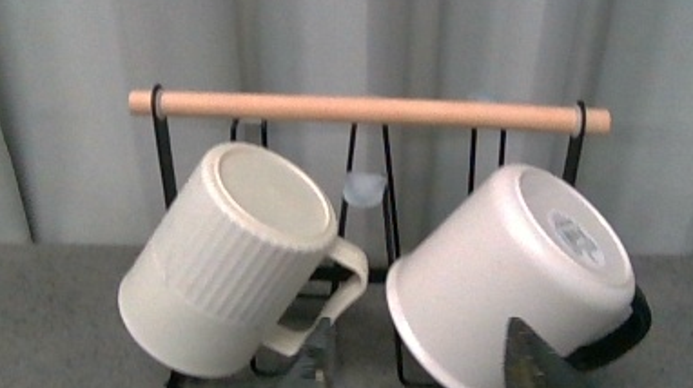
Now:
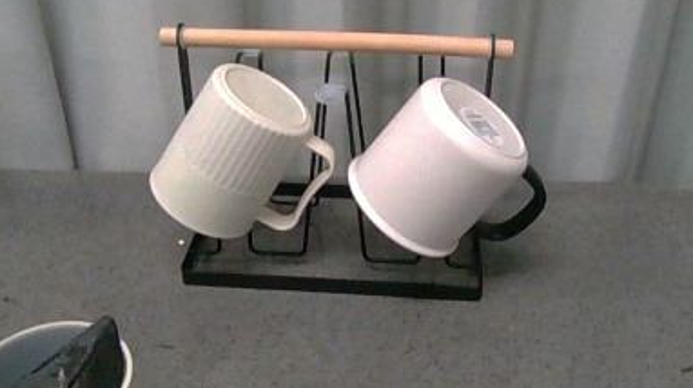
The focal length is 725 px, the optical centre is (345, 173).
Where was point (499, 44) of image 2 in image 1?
[591, 116]
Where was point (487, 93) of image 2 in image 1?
[567, 176]
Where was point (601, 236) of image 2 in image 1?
[691, 336]
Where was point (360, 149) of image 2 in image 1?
[396, 246]
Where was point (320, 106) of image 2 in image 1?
[348, 204]
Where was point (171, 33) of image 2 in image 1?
[144, 98]
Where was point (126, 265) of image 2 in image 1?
out of view
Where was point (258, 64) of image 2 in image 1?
[261, 137]
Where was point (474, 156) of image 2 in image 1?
[567, 287]
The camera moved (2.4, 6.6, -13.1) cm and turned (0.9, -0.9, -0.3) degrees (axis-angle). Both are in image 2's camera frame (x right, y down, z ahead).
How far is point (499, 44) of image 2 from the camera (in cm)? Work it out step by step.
Same point in image 1: (591, 116)
Lens distortion: small
Corrected for the turn = (591, 116) rotated by (-0.9, 0.9, 0.3) degrees = (604, 128)
Parallax in x = 604 − 499 = 105 px
Pixels from centre = 604 − 345 = 259 px
Depth = (focal length × move right − pixels from centre × move ahead) ÷ parallax = (725 × 2.4 − 259 × (-13.1)) ÷ 105 = (1740 − (-3392.9)) ÷ 105 = 5132.9 ÷ 105 = 48.9 cm
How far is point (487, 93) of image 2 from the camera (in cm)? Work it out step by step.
Same point in image 1: (567, 176)
Lens distortion: small
Corrected for the turn = (567, 176) rotated by (-0.9, 0.9, 0.3) degrees = (580, 189)
Parallax in y = 189 − 93 = 96 px
Pixels from centre = 189 − 173 = 16 px
Depth = (focal length × move down − pixels from centre × move ahead) ÷ parallax = (725 × 6.6 − 16 × (-13.1)) ÷ 96 = (4785 − (-209.6)) ÷ 96 = 4994.6 ÷ 96 = 52.0 cm
